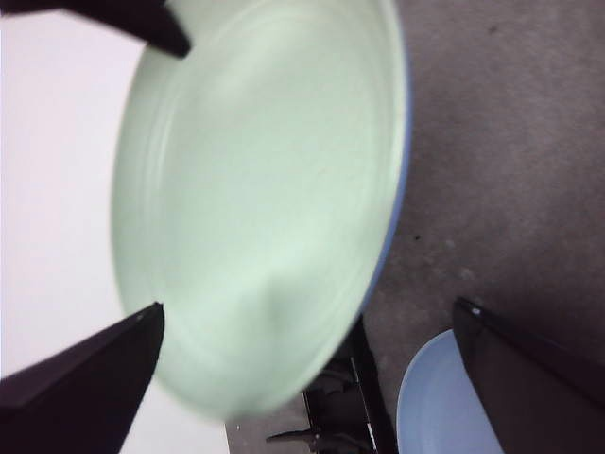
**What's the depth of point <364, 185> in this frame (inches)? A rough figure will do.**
6

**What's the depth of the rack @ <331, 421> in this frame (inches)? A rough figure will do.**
17

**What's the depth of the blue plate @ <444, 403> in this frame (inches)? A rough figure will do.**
14

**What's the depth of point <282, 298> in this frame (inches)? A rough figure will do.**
7

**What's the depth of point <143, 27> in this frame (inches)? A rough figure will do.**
7

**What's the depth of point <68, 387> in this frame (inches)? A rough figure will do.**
3

